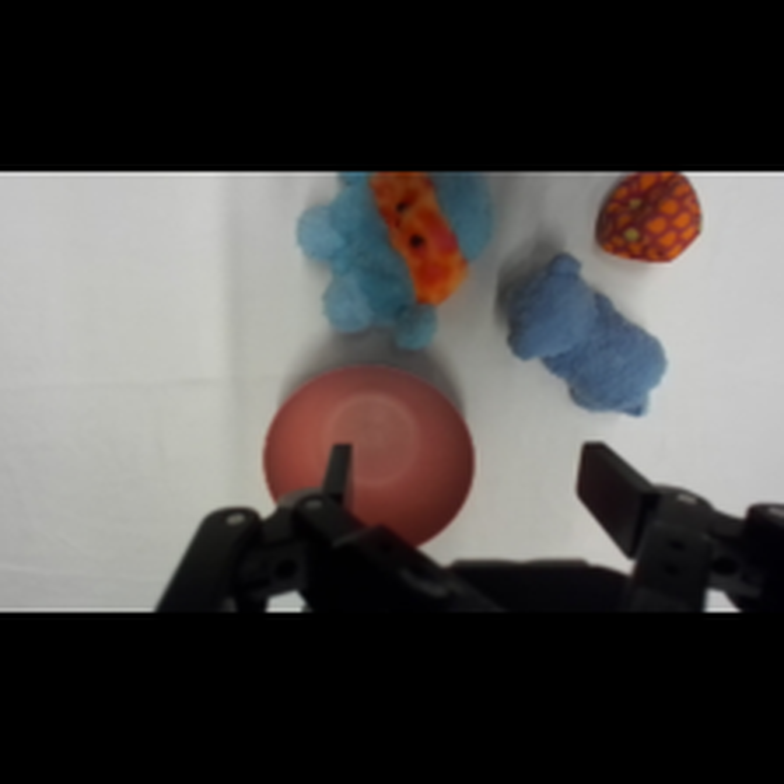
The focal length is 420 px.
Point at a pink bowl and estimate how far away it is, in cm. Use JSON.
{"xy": [411, 446], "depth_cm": 41.1}
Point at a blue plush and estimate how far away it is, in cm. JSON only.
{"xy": [607, 362], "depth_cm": 34.4}
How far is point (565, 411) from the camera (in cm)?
40.6
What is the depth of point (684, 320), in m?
0.379
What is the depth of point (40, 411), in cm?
40.3
